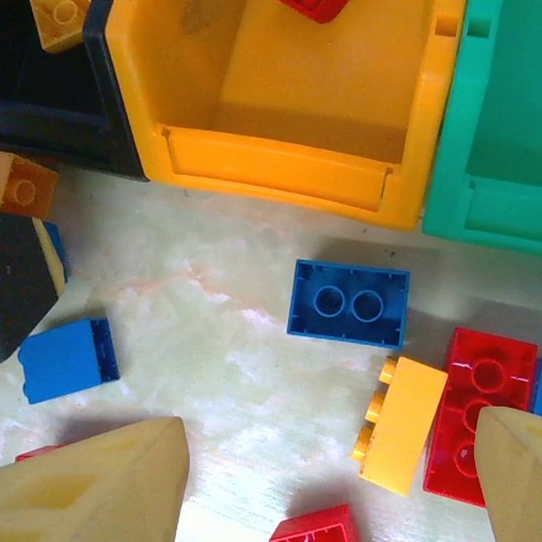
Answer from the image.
If you cut out the yellow brick near column 400, row 425 and the red brick near column 488, row 376 and pasted them in a row reversing their left-to-right order, which would be leftmost, the yellow brick near column 400, row 425 or the red brick near column 488, row 376?
A. the red brick
B. the yellow brick
Answer:
A.
A list of the two items meant to run from right to left was accidentally written left to right. Which item heads that mistaken list, the red brick near column 488, row 376 or the yellow brick near column 400, row 425?
A. the yellow brick
B. the red brick
Answer:
A.
